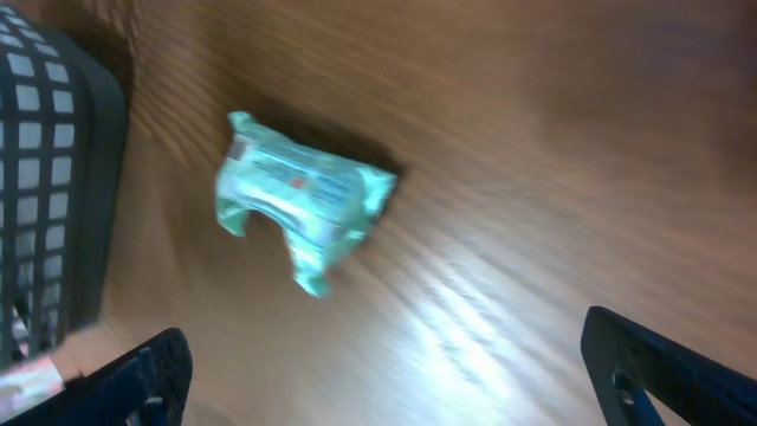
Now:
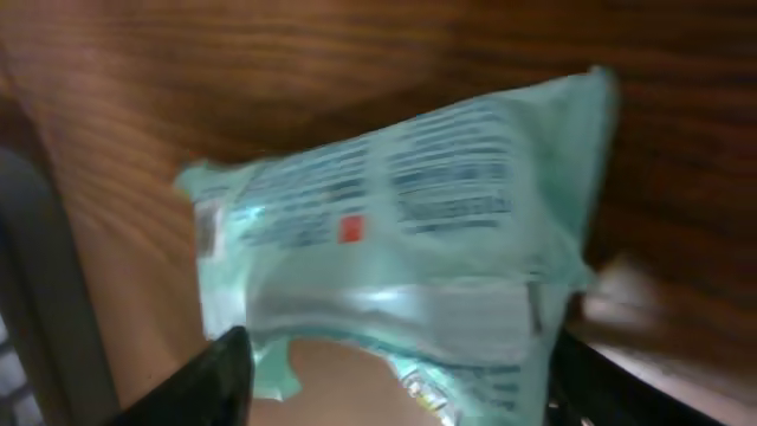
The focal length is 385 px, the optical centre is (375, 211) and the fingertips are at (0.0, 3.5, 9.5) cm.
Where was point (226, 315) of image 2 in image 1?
[232, 189]
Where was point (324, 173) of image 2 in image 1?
[298, 158]
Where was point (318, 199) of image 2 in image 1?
[291, 166]
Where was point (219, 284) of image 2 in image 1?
[235, 174]
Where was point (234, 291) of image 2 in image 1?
[240, 181]
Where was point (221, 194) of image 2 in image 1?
[254, 138]
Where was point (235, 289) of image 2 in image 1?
[241, 181]
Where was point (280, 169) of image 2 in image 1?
[284, 145]
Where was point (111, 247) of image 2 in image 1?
[153, 151]
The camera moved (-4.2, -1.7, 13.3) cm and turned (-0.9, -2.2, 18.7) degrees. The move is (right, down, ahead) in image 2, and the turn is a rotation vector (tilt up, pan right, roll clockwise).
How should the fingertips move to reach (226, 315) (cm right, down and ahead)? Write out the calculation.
Same point in image 1: (232, 189)
Lens distortion: small
With the camera's turn undone = (232, 189) rotated by (0.9, 2.2, -18.7) degrees = (248, 227)
Disparity in y = 227 - 315 = -88 px
Pixels from centre = 227 - 211 = 16 px
Depth = (focal length * move down - pixels from centre * move ahead) / disparity = (385 * (-1.7) - 16 * 13.3) / (-88) = (-654.5 - 212.8) / (-88) = -867.3 / (-88) = 9.9 cm
Right of the camera = (x - centre x) * depth / focal length = (226 - 375) * 9.9 / 385 = -3.8 cm
Down from the camera = (y - centre y) * depth / focal length = (315 - 211) * 9.9 / 385 = 2.7 cm
Offset = (right, down, depth) - fingertips = (-3.8, 2.7, 9.9) - (0.0, 3.5, 9.5) = (-3.8, -0.8, 0.4) cm
Is that point where the fingertips would close? maybe
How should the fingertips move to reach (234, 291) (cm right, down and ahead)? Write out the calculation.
Same point in image 1: (240, 181)
Lens distortion: small
With the camera's turn undone = (240, 181) rotated by (0.9, 2.2, -18.7) degrees = (253, 217)
Disparity in y = 217 - 291 = -74 px
Pixels from centre = 217 - 211 = 6 px
Depth = (focal length * move down - pixels from centre * move ahead) / disparity = (385 * (-1.7) - 6 * 13.3) / (-74) = (-654.5 - 79.8) / (-74) = -734.3 / (-74) = 9.9 cm
Right of the camera = (x - centre x) * depth / focal length = (234 - 375) * 9.9 / 385 = -3.6 cm
Down from the camera = (y - centre y) * depth / focal length = (291 - 211) * 9.9 / 385 = 2.1 cm
Offset = (right, down, depth) - fingertips = (-3.6, 2.1, 9.9) - (0.0, 3.5, 9.5) = (-3.6, -1.4, 0.4) cm
Is that point where the fingertips would close? maybe
